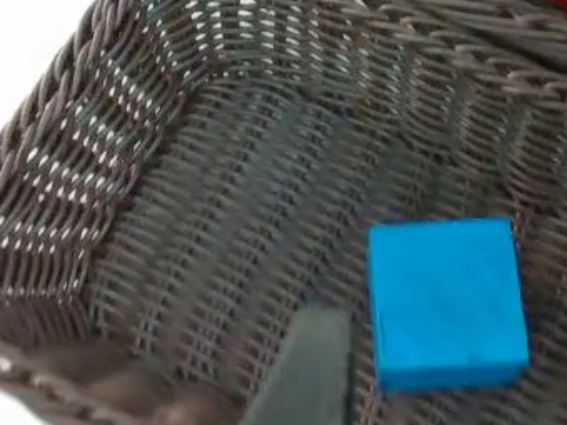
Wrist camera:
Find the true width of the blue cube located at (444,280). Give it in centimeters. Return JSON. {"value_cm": 4.9}
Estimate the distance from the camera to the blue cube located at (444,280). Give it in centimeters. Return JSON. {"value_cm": 34.1}
